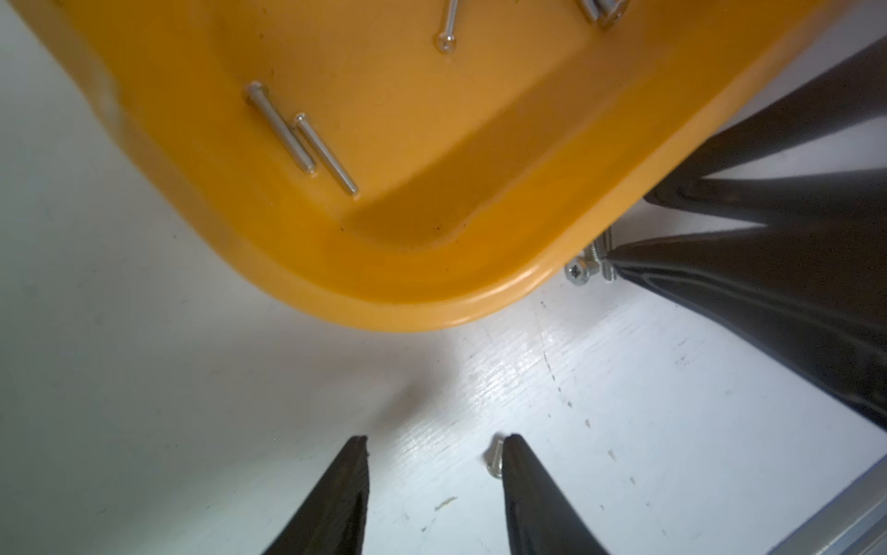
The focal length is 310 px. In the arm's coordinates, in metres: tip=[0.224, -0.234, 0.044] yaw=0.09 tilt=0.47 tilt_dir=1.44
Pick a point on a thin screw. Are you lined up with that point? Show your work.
Thin screw: at (257, 91)
Spot straight below the gripper: (430, 400)
Gap right in the picture ≈ -0.063 m
Gap up in the picture ≈ 0.112 m
Picture right, in the arm's axes = (cos(yaw), sin(yaw)) = (cos(0.09), sin(0.09)) = (0.996, 0.090)
Picture up, in the arm's axes = (-sin(yaw), cos(yaw)) = (-0.090, 0.996)
Move = gap right × picture right + gap up × picture up = -0.063 × (0.996, 0.090) + 0.112 × (-0.090, 0.996) = (-0.073, 0.106) m
Target = tip + move = (0.224, -0.234) + (-0.073, 0.106) = (0.151, -0.128) m
Length of the move = √((-0.073)² + 0.106²) = 0.129 m
Lined up (within 0.02 m)? 0.129 ≥ 0.02, so no
